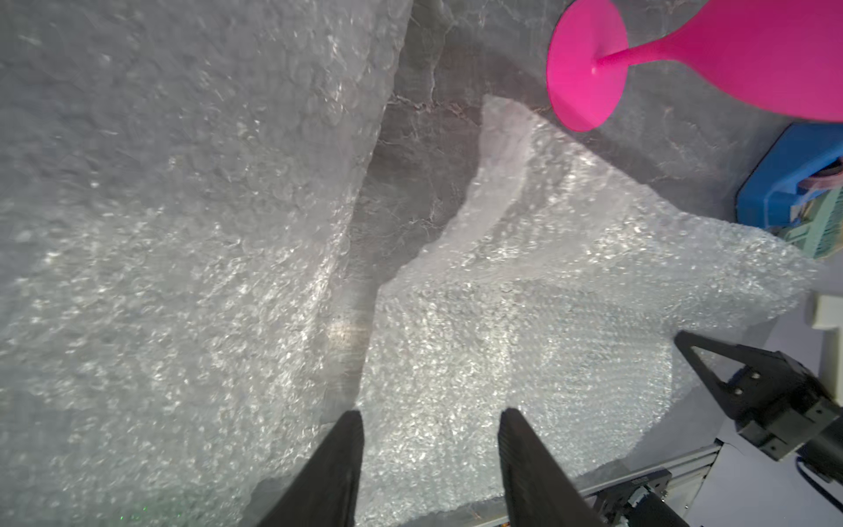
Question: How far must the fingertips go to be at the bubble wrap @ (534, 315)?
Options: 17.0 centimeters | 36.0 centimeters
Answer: 17.0 centimeters

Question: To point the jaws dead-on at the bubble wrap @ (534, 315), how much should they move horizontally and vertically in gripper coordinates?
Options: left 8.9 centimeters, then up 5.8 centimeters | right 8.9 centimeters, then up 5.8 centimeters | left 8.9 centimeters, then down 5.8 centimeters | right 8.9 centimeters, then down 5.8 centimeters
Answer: right 8.9 centimeters, then down 5.8 centimeters

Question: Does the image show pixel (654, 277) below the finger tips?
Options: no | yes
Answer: no

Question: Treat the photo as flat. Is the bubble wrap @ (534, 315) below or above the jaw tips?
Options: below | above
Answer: above

